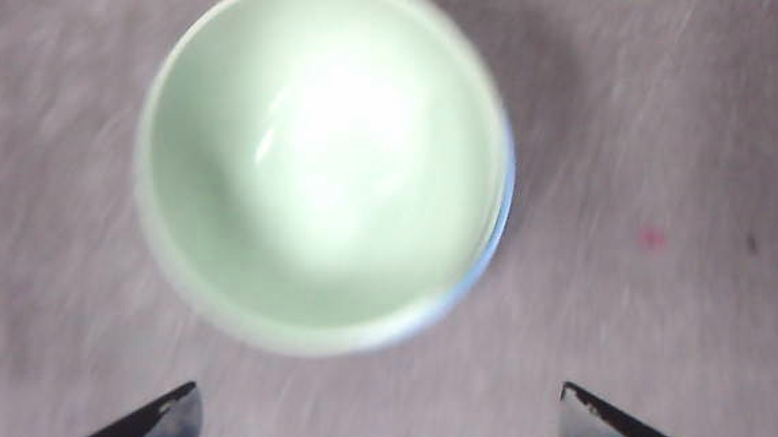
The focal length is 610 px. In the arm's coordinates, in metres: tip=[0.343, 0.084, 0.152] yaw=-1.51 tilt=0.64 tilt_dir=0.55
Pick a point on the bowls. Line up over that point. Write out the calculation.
Bowls: at (323, 159)
Where the gripper would land: (488, 396)
Gap right in the image ~ -0.077 m
Gap up in the image ~ 0.115 m
Image right, in the arm's axes = (cos(yaw), sin(yaw)) = (cos(-1.51), sin(-1.51)) = (0.061, -0.998)
Image up, in the arm's axes = (-sin(yaw), cos(yaw)) = (0.998, 0.061)
Move = gap right * image right + gap up * image up = -0.077 * (0.061, -0.998) + 0.115 * (0.998, 0.061) = (0.110, 0.084) m
Goal = tip + move = (0.343, 0.084) + (0.110, 0.084) = (0.453, 0.168) m
Length of the move = sqrt(0.110**2 + 0.084**2) = 0.138 m
Already lined up (within 0.02 m)? 0.138 >= 0.02, so no
